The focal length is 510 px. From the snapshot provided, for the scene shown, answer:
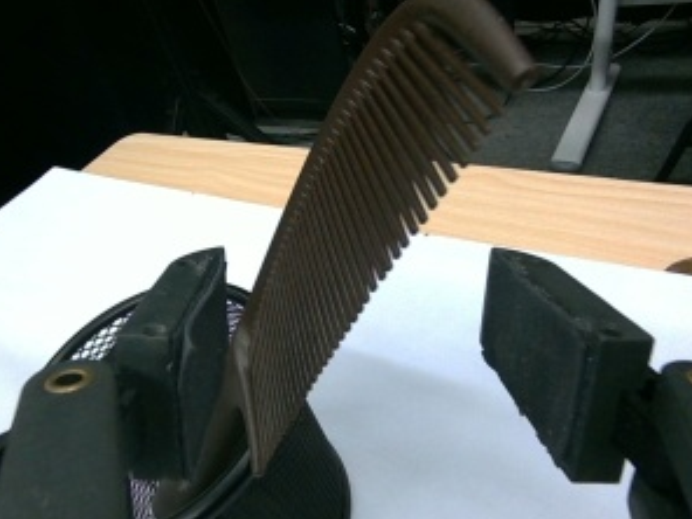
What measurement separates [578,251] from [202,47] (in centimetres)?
131.0

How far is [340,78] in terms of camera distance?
1590 millimetres

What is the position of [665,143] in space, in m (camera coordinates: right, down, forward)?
(0.795, -0.290, 1.316)

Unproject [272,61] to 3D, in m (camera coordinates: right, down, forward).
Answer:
(-0.232, -0.618, 1.567)

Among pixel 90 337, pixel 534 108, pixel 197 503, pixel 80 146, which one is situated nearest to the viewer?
pixel 197 503

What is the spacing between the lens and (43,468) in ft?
0.161

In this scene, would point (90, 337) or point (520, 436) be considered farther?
point (520, 436)

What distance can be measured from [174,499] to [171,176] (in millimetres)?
389

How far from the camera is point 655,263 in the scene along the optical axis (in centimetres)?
29.1

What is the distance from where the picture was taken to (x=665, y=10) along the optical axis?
5.196 ft

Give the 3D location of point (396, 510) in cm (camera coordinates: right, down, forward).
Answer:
(2.0, 10.0, 20.4)

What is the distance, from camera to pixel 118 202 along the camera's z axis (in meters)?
0.419

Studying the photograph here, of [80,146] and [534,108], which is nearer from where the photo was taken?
[80,146]

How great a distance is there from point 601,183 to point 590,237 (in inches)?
2.02

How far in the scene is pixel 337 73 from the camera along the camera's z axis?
1576 mm

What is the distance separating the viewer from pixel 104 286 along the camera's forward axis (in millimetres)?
342

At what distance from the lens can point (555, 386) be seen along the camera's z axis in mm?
83

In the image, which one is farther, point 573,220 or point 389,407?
point 573,220

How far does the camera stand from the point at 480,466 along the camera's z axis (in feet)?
0.688

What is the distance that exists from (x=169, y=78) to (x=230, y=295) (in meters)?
1.346

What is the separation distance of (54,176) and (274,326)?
45.9cm

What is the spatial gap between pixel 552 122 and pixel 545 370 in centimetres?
155.3

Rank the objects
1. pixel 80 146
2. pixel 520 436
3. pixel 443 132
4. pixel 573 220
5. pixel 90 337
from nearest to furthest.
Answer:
pixel 443 132, pixel 90 337, pixel 520 436, pixel 573 220, pixel 80 146
